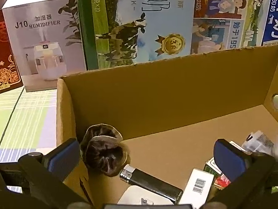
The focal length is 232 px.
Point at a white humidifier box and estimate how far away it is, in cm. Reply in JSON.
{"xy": [42, 37], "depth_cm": 36.7}
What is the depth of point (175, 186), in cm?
28.0
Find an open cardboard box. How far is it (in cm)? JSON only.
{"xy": [169, 93], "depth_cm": 30.8}
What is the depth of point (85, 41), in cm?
39.2
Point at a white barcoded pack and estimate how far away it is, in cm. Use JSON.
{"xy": [198, 185], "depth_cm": 23.9}
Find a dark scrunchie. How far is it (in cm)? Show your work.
Location: (103, 152)
Edge pixels: (91, 125), (115, 175)
Span in pixels = sqrt((115 - 91)^2 + (175 - 125)^2) = 55 px
True span ≈ 7.3 cm
Depth = focal length * true span / span in pixels = 232 * 7.3 / 55 = 30.8 cm
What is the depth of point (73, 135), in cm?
22.3
